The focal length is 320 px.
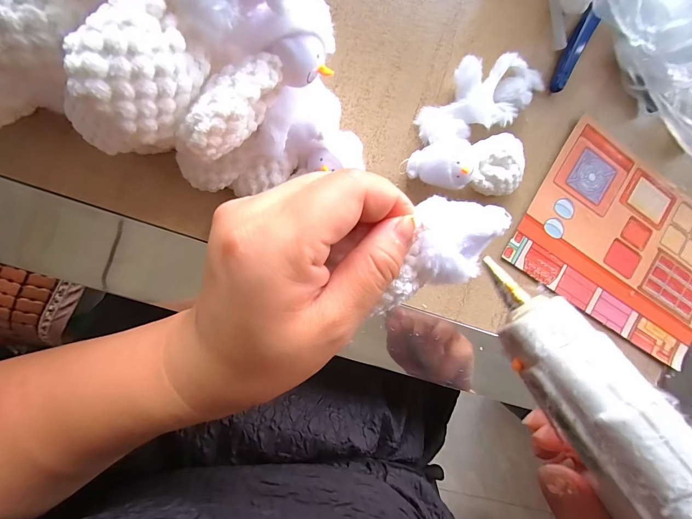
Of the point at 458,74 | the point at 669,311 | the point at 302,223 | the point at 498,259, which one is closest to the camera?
the point at 302,223

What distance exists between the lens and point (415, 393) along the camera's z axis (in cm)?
30.3

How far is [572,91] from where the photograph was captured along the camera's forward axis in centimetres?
24.7

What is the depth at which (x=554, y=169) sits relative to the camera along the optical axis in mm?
248

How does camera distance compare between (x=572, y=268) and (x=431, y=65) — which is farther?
(x=572, y=268)

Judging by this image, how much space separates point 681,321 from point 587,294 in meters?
0.10

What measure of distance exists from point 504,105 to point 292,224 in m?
0.20

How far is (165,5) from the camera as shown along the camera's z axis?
10.8 cm

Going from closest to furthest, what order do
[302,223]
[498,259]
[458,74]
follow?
[302,223] → [458,74] → [498,259]

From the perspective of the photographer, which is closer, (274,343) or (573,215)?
(274,343)

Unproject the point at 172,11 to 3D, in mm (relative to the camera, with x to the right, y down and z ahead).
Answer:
(-59, -85, 110)

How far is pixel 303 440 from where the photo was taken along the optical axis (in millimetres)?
217

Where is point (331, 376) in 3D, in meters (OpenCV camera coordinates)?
(-0.012, 0.098, 0.268)

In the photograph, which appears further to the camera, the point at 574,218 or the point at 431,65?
the point at 574,218

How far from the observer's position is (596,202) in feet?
0.84

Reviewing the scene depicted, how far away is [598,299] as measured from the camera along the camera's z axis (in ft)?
0.86

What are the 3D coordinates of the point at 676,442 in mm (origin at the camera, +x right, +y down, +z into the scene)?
(88, 49, 86)

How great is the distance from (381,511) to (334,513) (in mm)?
37

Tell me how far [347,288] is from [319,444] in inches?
6.21

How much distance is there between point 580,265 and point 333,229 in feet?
0.80

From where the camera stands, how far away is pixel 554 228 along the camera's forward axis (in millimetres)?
252

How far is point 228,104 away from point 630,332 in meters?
0.34

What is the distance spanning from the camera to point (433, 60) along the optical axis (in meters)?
0.23
